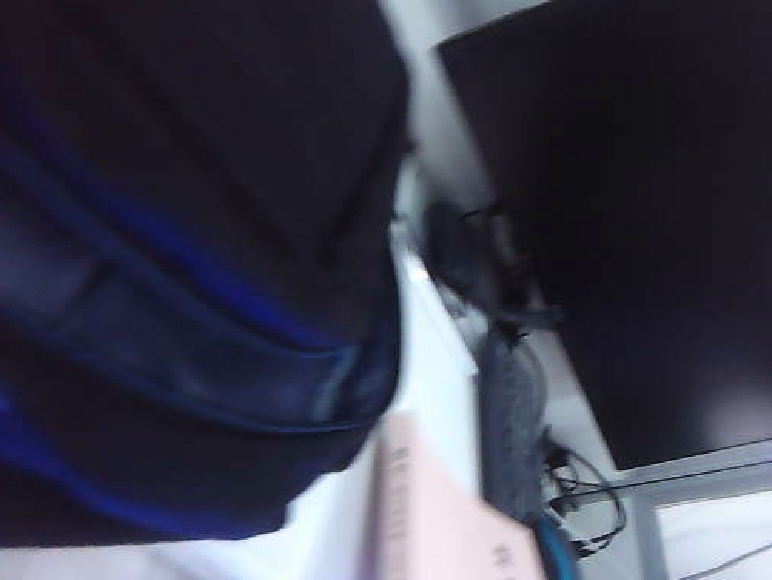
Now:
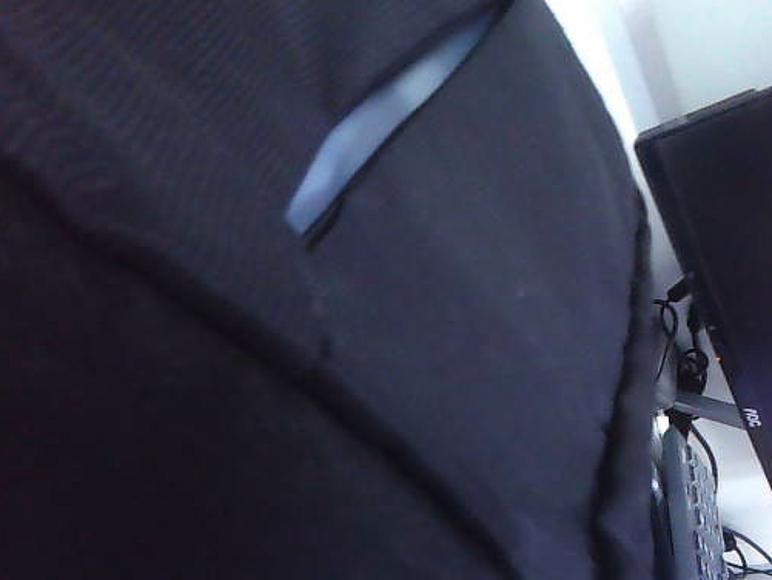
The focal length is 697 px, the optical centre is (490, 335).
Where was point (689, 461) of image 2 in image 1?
[506, 358]
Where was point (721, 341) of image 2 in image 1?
[525, 240]
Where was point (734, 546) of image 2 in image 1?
[567, 462]
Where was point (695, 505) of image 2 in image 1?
[510, 390]
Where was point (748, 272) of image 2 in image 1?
[539, 172]
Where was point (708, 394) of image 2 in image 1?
[530, 306]
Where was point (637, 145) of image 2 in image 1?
[438, 49]
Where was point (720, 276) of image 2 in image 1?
[517, 176]
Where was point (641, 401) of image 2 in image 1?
[381, 186]
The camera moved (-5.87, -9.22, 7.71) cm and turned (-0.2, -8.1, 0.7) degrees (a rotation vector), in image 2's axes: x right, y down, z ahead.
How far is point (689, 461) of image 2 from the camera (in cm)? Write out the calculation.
In image 1: (506, 358)
Lens distortion: small
Corrected for the turn = (506, 358) rotated by (0.2, 8.1, -0.7) degrees = (606, 355)
Shift in y = 355 − 461 = -106 px
Pixels from centre = 355 − 335 = 20 px
Depth = (focal length × move down − pixels from centre × move ahead) / shift = (697 × (-9.22) − 20 × 7.71) / (-106) = (-6426.34 − 154.2) / (-106) = -6580.54 / (-106) = 62.1 cm
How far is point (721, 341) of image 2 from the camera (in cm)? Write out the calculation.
In image 1: (525, 240)
Lens distortion: small
Corrected for the turn = (525, 240) rotated by (0.2, 8.1, -0.7) degrees = (624, 235)
Shift in y = 235 − 341 = -106 px
Pixels from centre = 235 − 335 = -100 px
Depth = (focal length × move down − pixels from centre × move ahead) / shift = (697 × (-9.22) − (-100) × 7.71) / (-106) = (-6426.34 − (-771)) / (-106) = -5655.34 / (-106) = 53.4 cm
